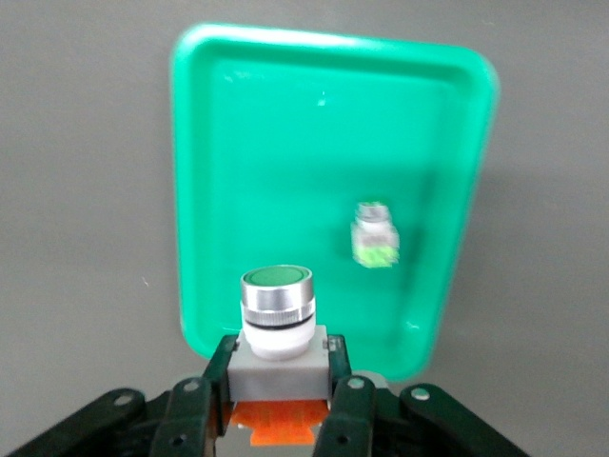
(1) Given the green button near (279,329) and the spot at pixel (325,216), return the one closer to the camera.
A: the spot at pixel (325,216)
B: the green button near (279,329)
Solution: B
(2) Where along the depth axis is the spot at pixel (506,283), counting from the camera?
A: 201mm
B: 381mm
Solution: B
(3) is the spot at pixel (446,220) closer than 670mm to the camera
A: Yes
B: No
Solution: A
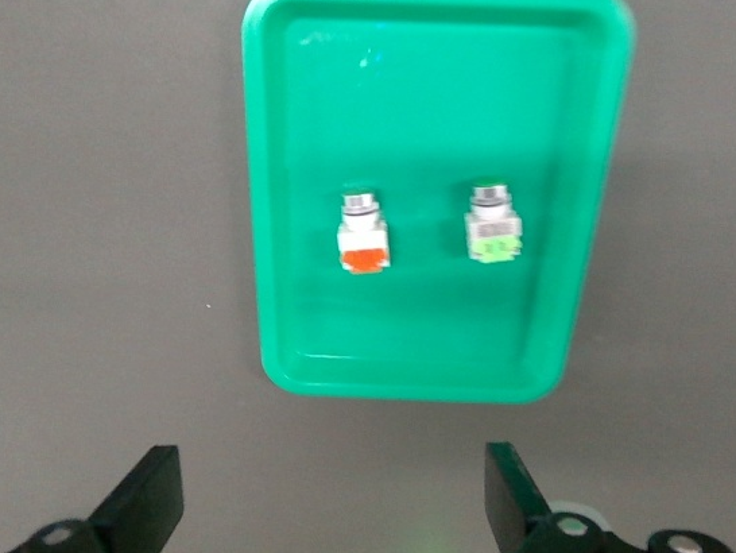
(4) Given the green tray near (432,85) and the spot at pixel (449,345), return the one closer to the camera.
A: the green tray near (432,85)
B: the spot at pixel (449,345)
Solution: A
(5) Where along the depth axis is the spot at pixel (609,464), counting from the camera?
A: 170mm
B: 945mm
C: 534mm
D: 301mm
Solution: C
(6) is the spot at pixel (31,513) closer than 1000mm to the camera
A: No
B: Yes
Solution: B
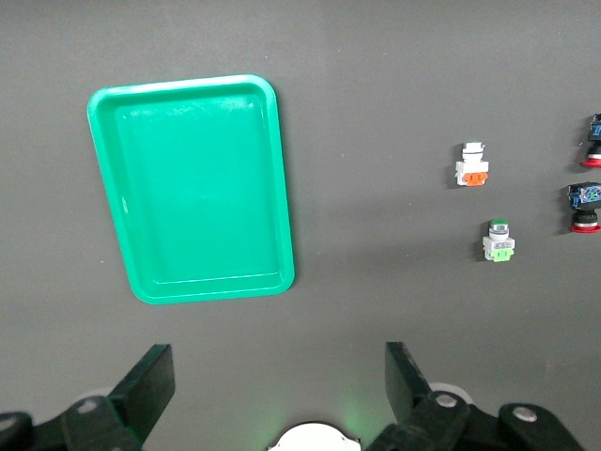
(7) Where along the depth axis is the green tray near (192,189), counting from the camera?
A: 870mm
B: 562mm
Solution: B
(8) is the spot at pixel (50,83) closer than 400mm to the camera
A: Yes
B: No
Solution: B
